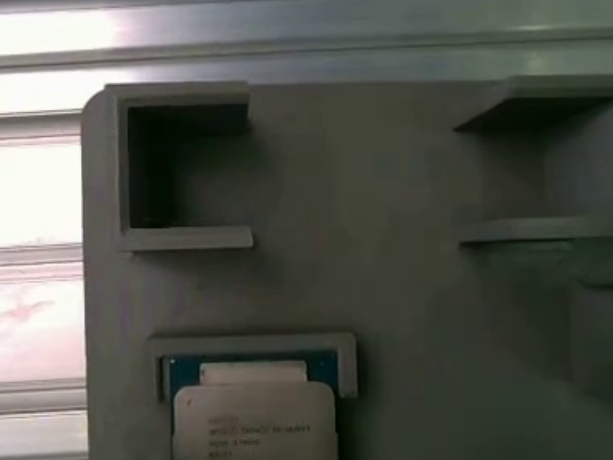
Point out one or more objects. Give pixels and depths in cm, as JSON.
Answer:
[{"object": "grey fixture plate", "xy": [452, 307], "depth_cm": 18.8}, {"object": "cpu", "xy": [254, 451], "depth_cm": 16.4}]

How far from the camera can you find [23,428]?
17.9 cm

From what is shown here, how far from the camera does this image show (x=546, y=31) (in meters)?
0.201

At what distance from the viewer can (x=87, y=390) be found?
0.175 metres

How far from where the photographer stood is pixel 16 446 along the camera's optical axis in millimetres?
178

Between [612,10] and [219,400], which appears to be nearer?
[219,400]

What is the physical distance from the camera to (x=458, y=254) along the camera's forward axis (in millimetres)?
188

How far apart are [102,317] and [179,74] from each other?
2.96 inches

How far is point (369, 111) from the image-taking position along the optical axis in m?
0.187

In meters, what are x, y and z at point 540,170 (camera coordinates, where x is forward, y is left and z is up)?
(0.192, -0.068, 0.017)

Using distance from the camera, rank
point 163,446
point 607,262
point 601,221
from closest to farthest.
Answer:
point 601,221 < point 163,446 < point 607,262

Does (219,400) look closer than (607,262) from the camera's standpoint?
Yes

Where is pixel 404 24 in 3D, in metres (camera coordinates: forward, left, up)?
(0.196, -0.029, 0.062)

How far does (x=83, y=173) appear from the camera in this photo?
0.584ft

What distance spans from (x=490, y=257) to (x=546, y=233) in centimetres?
3.8

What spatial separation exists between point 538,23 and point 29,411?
0.194 m

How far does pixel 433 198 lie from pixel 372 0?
6.3cm

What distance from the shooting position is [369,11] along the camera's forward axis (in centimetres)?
19.5
